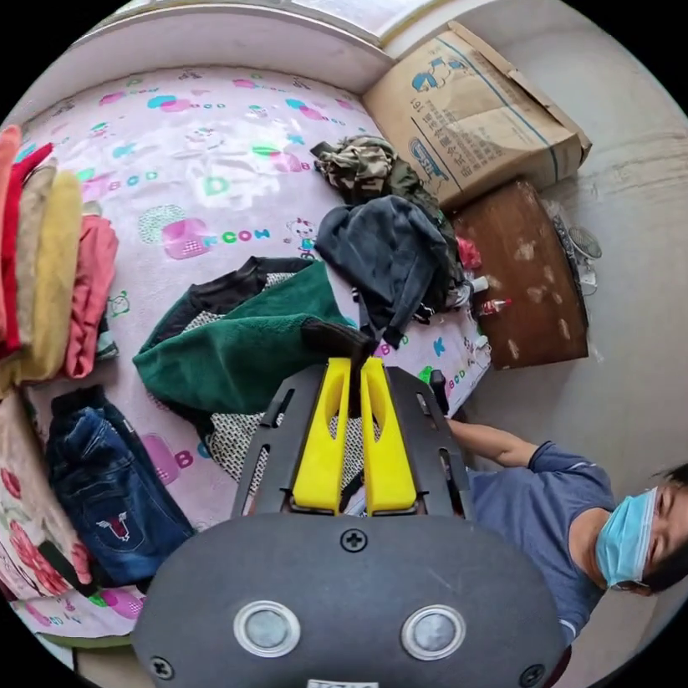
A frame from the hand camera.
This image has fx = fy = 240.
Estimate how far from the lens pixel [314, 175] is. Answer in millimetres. Somewhere near 800 mm.
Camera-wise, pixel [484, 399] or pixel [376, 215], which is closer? Pixel [376, 215] is in front.
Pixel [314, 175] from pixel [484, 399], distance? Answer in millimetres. About 2369 mm, straight-line.
